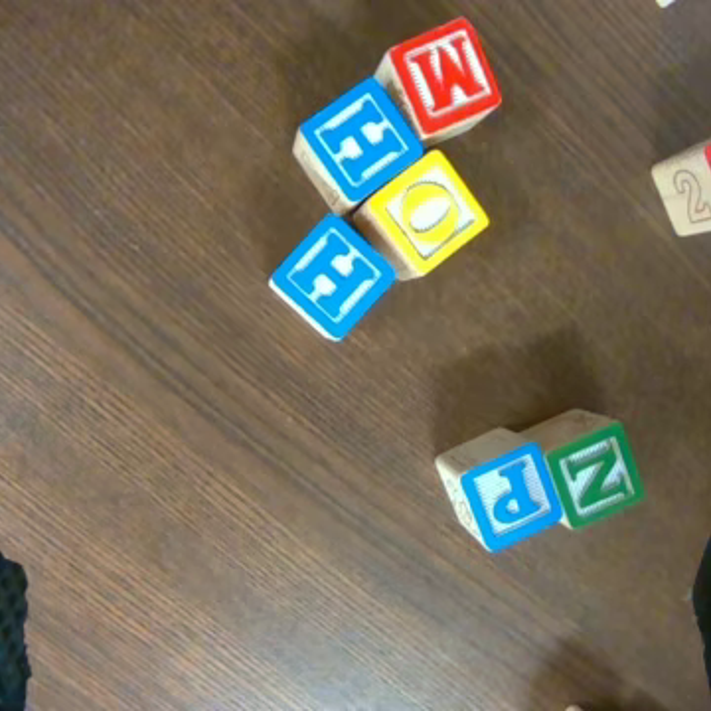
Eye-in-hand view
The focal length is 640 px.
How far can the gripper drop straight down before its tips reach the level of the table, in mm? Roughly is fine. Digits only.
142
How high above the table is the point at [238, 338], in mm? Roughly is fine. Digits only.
0
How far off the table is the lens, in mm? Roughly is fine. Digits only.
235
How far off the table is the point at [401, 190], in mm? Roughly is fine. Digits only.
31
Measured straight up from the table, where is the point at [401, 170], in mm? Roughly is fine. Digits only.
30
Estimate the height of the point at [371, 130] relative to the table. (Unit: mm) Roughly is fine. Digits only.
30
